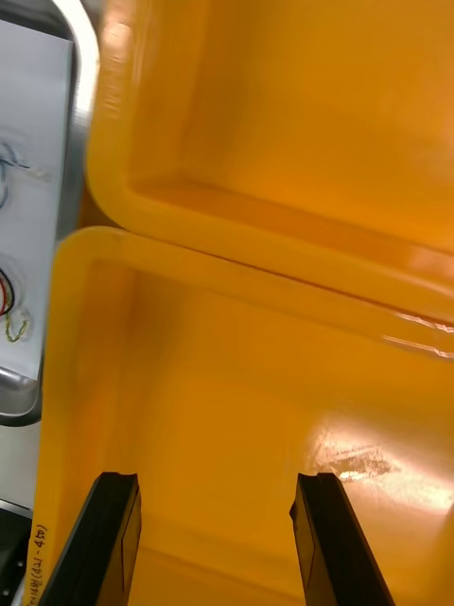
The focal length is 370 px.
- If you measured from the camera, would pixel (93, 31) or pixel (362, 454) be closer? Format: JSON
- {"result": "pixel (93, 31)"}
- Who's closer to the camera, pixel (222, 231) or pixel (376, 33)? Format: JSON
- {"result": "pixel (222, 231)"}
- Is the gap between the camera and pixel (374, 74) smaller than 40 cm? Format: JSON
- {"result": true}
